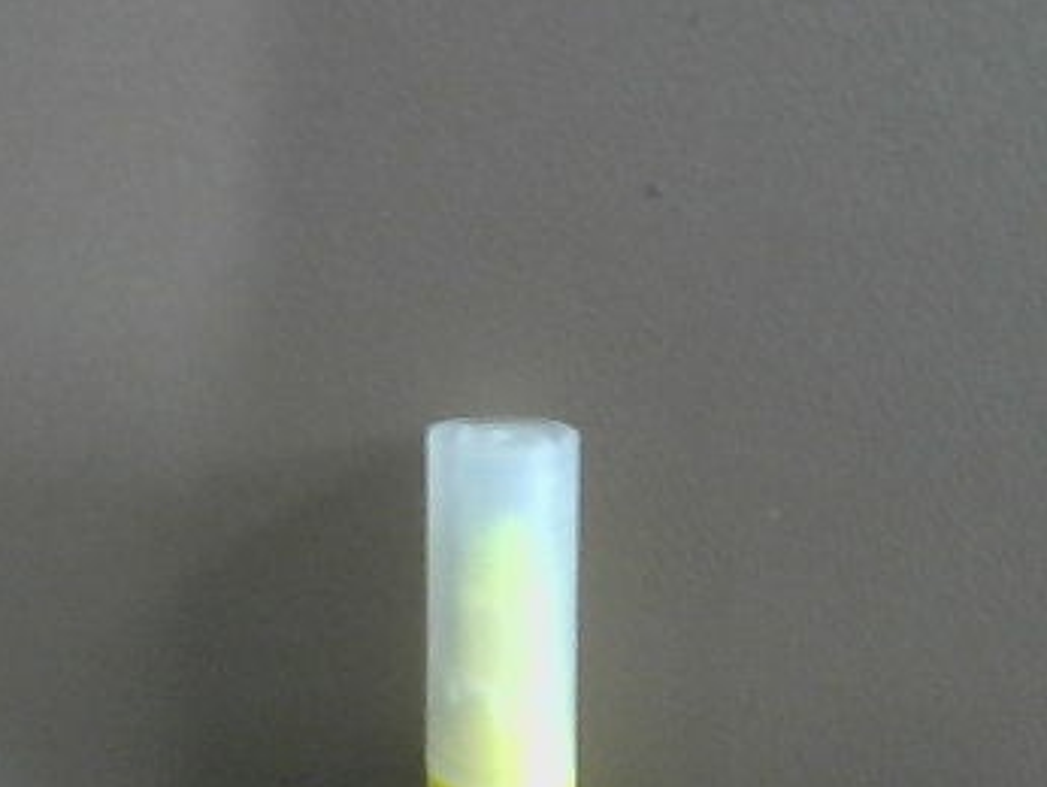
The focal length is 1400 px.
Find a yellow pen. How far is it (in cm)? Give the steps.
Pixel: (503, 476)
Edges: (428, 678), (573, 678)
Size in pixels = 573 − 428 = 145 px
Physical size ≈ 1.4 cm
Depth = focal length × physical size ÷ size in pixels = 1400 × 1.4 ÷ 145 = 13.5 cm
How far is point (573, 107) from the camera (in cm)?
15.2
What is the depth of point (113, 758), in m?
0.157
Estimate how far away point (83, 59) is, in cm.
15.3
